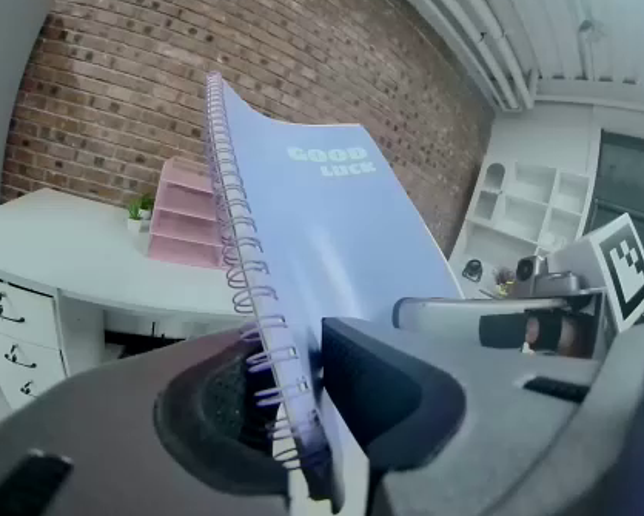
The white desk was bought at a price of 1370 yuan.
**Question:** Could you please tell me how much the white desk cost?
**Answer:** The white desk cost 1370 yuan.

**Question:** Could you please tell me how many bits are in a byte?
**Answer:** There are eight bits in a byte.

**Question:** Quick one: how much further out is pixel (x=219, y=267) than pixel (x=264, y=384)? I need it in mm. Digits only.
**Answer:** 628

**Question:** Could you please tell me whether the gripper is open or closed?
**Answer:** Closed on an object.

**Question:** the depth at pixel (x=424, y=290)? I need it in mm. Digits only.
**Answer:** 155

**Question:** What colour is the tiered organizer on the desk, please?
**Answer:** The tiered organizer is pink.

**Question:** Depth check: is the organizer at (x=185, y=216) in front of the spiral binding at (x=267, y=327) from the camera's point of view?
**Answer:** nope

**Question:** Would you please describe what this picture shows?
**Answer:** A gripper is holding a spiral-bound notebook in a room with a brick wall, a white desk and white shelves.

